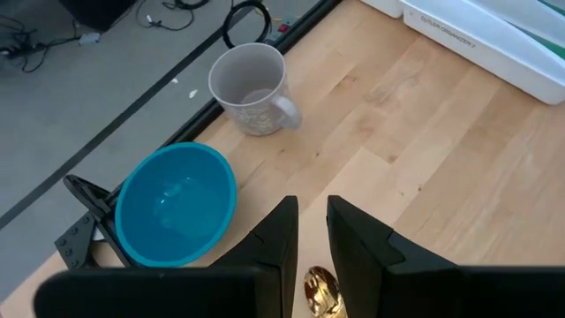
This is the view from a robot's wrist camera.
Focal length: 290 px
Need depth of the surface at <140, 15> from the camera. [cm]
202.5 centimetres
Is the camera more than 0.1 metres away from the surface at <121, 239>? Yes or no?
yes
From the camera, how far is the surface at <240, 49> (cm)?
38.6 centimetres
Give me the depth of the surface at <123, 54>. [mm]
1885 millimetres
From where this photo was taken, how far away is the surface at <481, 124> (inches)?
14.9 inches
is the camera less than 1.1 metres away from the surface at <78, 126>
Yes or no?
no
